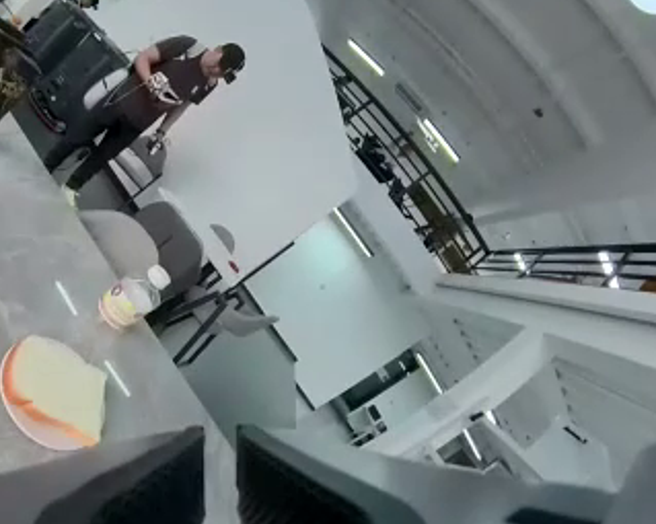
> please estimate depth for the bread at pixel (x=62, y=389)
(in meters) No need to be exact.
0.26 meters
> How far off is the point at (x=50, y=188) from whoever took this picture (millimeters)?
499 millimeters
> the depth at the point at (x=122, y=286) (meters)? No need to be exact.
0.42 meters
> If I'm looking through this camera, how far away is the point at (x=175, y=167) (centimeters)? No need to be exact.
272 centimeters
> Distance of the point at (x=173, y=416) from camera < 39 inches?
yep
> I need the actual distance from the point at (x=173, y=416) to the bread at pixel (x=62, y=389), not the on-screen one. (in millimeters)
247 millimeters
